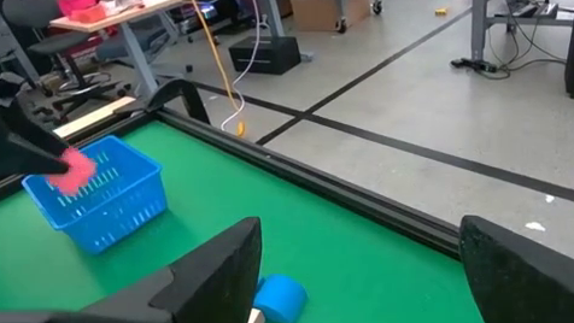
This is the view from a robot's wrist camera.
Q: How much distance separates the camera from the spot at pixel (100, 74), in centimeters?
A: 366.9 centimeters
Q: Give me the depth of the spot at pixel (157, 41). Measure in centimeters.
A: 327.3 centimeters
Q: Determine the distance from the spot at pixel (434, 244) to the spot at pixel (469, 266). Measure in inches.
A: 9.3 inches
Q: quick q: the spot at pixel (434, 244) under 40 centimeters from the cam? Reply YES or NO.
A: YES
